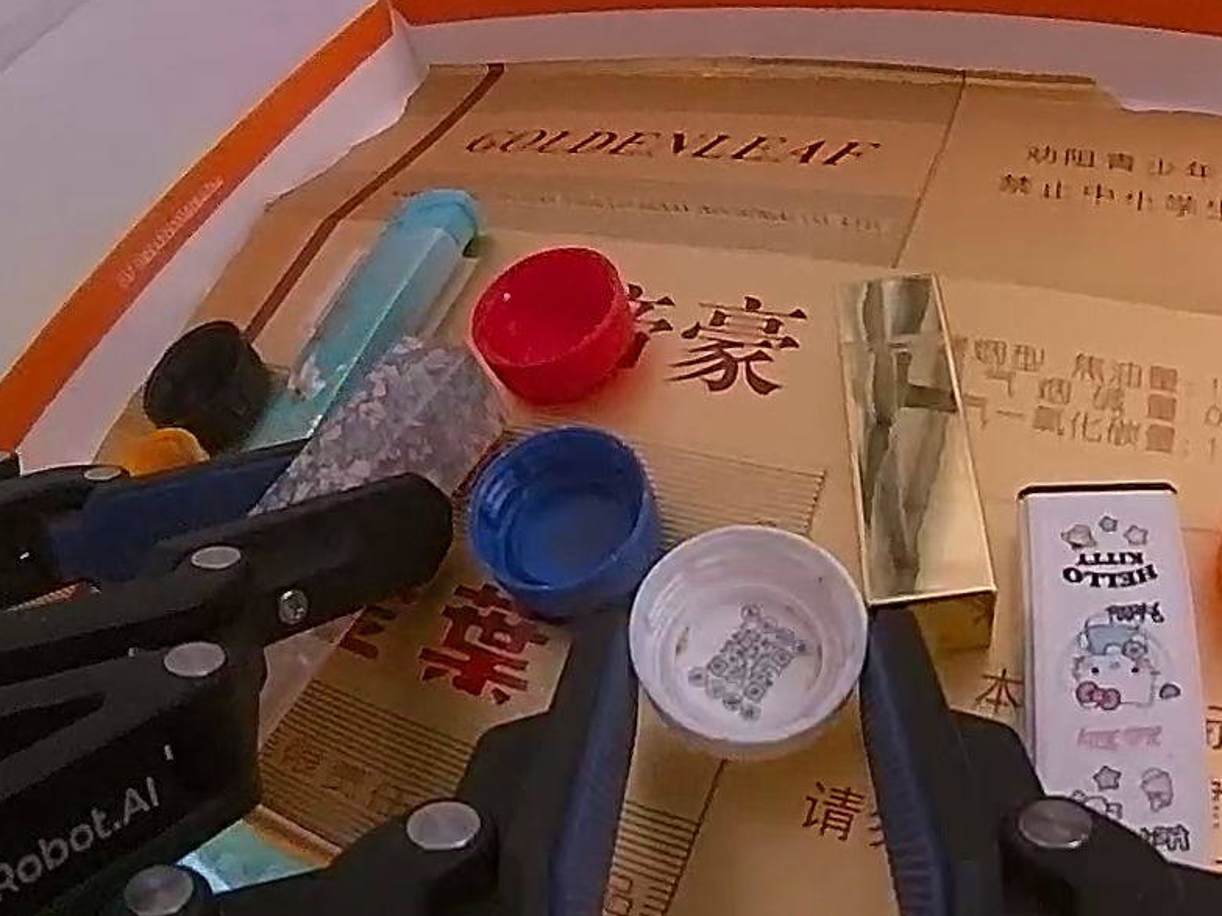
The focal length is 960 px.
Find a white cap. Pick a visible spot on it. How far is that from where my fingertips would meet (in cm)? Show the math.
Where the fingertips would meet: pixel (760, 658), depth ~ 12.9 cm
White cap: pixel (749, 624), depth ~ 12.4 cm
Ahead = object depth - fingertip depth = 12.4 - 12.9 = -0.5 cm
Right of the fingertips ~ -0.1 cm
Down from the fingertips ~ -0.6 cm
Distance = sqrt(ahead**2 + right**2 + down**2) = sqrt((-0.5)**2 + (-0.1)**2 + (-0.6)**2) = 0.8 cm
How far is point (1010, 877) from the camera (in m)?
0.074
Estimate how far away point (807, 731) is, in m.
0.112
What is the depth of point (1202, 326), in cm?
16.5
